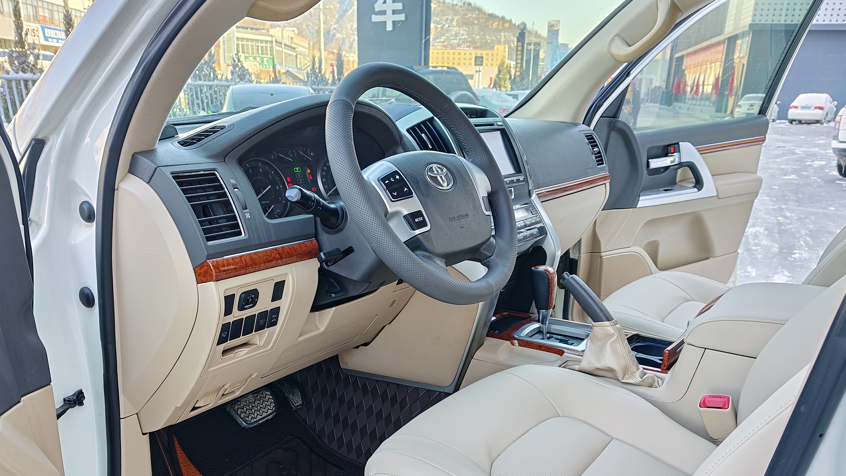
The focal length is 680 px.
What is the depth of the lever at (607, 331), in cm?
118.1
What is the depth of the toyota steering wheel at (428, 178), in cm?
101.4
